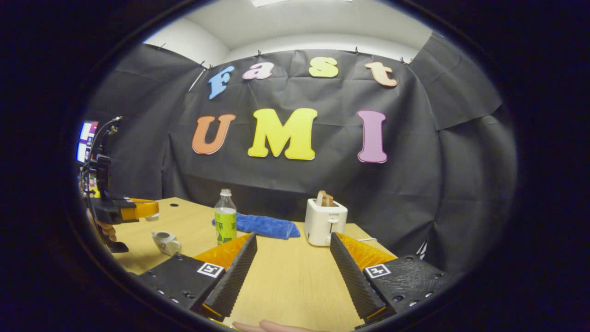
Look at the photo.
[request] What depth does the camera see pixel (359, 91) at?
[reply] 26.9in.
[request] Depth to pixel (301, 83), please.
[reply] 30.5in.
[request] Depth reading at pixel (324, 231)?
[reply] 18.2in.
[request] Can you tell if pixel (177, 144) is closer to the camera than pixel (384, 133)?
[reply] No.
[request] What is the depth value of pixel (187, 111)?
[reply] 36.5in.
[request] Estimate the distance that separates pixel (324, 231) and pixel (384, 133).
[reply] 22.7in.
[request] Is pixel (207, 119) more than 52in from where the picture was taken?
[reply] No.
[request] Compute the norm of the vector from pixel (301, 83) to pixel (177, 144).
[reply] 42.3in.
